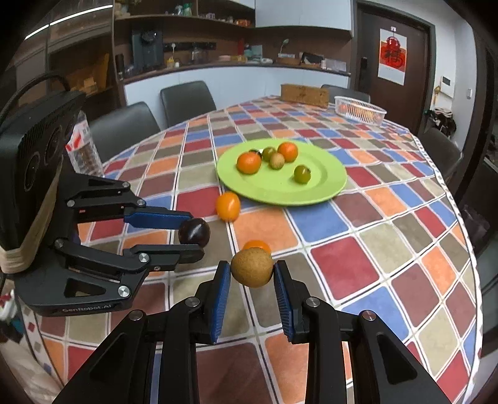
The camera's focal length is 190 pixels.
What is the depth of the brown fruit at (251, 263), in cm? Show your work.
True size ~ 2.6 cm
Endpoints: (251, 247), (251, 287)
Size in pixels = 287 - 247 = 40 px
Depth = focal length * true size / size in pixels = 190 * 2.6 / 40 = 12.3 cm
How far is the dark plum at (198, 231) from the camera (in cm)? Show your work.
True size ~ 2.5 cm
Endpoints: (179, 228), (210, 234)
Size in pixels = sqrt((210 - 179)**2 + (234 - 228)**2) = 32 px
Depth = focal length * true size / size in pixels = 190 * 2.5 / 32 = 14.8 cm
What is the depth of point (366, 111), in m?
0.62
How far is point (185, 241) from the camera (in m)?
0.14
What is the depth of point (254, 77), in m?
1.56
